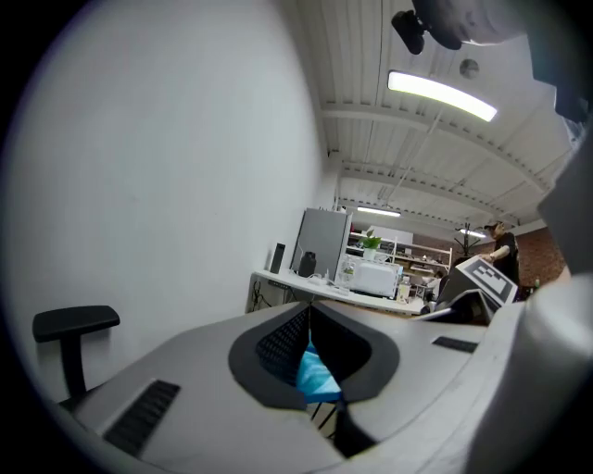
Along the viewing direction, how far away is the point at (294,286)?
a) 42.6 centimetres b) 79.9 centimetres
b)
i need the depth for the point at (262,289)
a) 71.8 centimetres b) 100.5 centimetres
b)
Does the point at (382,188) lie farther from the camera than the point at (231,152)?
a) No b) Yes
b)
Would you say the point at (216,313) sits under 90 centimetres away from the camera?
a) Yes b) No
a)
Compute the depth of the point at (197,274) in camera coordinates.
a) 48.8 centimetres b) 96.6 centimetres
a)
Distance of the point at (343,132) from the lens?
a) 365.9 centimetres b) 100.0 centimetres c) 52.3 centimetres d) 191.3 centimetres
d)
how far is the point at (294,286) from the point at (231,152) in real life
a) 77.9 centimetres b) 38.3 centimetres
a)
